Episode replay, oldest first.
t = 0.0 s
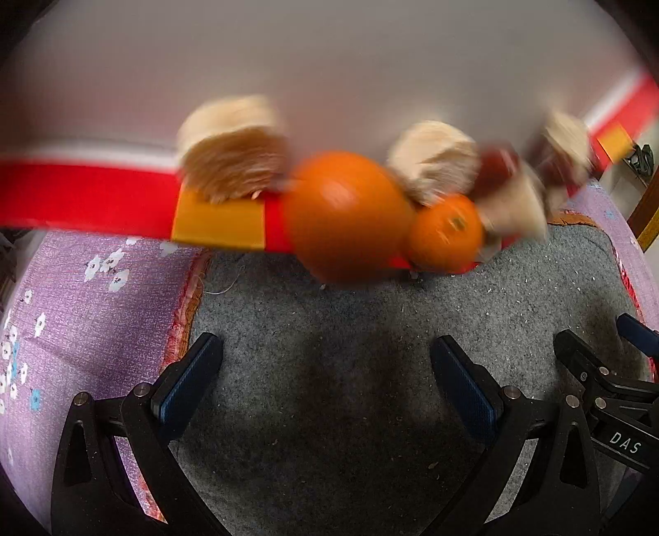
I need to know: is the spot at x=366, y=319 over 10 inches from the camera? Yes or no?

No.

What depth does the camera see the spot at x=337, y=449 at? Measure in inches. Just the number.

3.4

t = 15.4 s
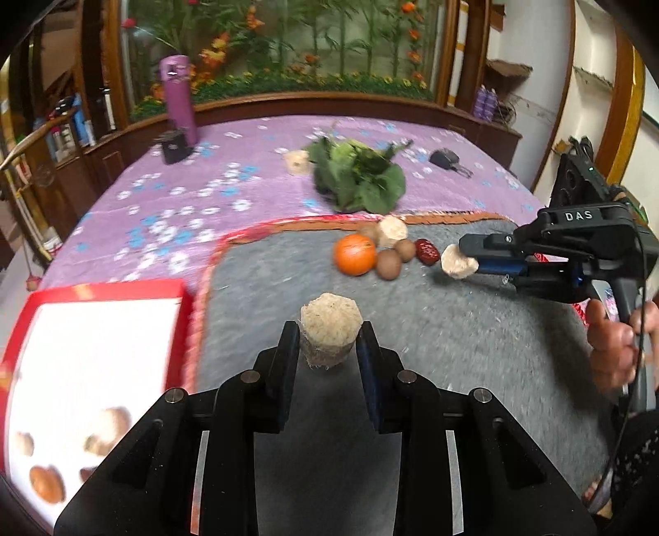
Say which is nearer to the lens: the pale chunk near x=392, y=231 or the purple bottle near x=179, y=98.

pale chunk

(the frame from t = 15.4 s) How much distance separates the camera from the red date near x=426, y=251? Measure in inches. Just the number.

8.8

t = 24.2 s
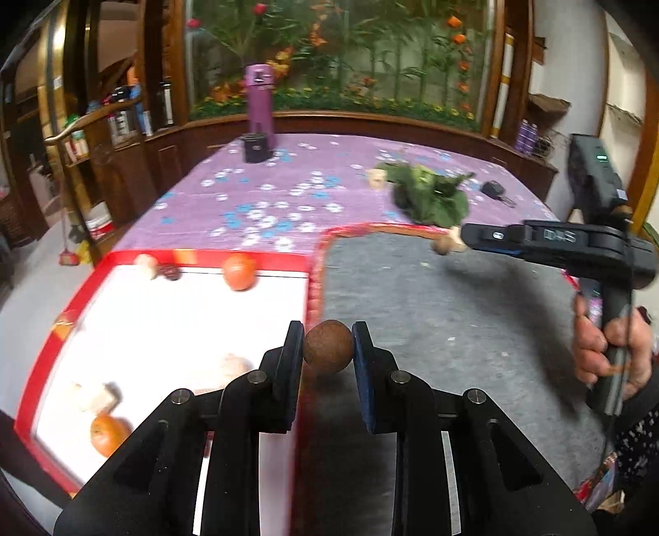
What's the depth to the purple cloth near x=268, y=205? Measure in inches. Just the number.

14.6

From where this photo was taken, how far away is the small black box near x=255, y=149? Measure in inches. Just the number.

19.4

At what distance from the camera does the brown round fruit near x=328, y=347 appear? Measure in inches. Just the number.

4.2

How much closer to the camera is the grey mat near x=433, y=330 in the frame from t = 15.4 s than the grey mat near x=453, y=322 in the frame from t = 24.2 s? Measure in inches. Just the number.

1.3

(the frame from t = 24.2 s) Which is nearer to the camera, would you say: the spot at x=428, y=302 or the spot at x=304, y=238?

spot at x=428, y=302

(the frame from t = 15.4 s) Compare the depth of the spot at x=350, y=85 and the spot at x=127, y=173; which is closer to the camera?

spot at x=127, y=173

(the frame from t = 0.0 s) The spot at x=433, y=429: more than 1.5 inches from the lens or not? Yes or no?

Yes.

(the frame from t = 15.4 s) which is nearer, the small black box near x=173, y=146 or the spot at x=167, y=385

spot at x=167, y=385

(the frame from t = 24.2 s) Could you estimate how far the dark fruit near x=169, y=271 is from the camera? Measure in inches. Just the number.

9.4

